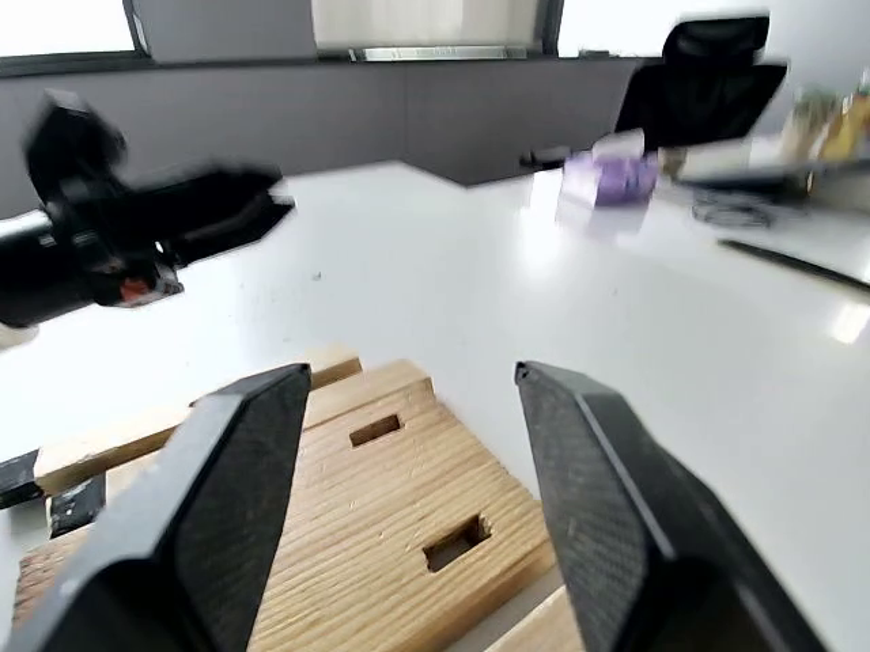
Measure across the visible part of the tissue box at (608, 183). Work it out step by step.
Real span ≈ 8.2 cm
Opposite edges: (608, 205), (610, 157)
Span in pixels = sqrt((610 - 608)^2 + (205 - 157)^2) = 48 px
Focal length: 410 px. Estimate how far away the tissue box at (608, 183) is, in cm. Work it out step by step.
Distance = focal length * real span / span in pixels = 410 * 8.2 / 48 = 70.0 cm
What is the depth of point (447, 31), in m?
1.520
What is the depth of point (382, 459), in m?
0.239
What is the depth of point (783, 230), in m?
0.594
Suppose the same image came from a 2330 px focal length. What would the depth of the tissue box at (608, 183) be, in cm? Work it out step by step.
Distance = focal length * real span / span in pixels = 2330 * 8.2 / 48 = 398.0 cm
